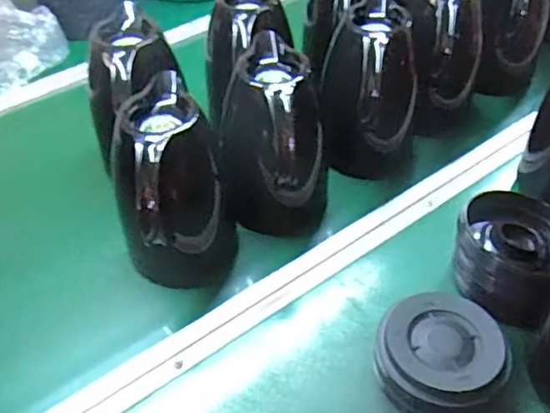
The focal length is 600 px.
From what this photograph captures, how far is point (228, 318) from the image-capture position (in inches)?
25.46

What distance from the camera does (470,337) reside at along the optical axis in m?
0.578

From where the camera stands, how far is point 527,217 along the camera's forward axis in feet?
2.121

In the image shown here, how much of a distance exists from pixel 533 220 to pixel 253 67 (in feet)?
1.115

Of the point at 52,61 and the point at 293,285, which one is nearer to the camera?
the point at 293,285

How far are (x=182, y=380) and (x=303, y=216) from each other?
0.802 feet

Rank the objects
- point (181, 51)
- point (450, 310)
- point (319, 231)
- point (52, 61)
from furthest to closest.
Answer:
point (52, 61)
point (181, 51)
point (319, 231)
point (450, 310)

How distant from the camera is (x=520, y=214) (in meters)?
0.650

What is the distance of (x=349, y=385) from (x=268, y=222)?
0.720 feet

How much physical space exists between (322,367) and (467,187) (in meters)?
0.325

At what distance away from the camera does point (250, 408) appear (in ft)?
1.899

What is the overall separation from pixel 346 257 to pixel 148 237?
0.803ft

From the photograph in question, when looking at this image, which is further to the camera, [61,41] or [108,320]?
[61,41]

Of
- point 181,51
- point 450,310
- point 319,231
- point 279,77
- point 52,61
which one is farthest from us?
point 52,61

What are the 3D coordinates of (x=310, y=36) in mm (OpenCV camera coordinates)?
(52, -248, 881)

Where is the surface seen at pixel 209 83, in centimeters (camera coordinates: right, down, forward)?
(-8.9, -16.7, 82.2)

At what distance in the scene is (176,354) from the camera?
0.618 metres

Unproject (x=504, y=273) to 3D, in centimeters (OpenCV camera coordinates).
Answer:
(23.9, 7.0, 62.9)

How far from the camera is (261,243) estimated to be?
74.4cm

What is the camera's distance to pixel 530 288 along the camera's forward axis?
0.616 metres

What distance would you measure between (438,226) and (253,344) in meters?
0.273

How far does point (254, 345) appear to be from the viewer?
0.641 metres
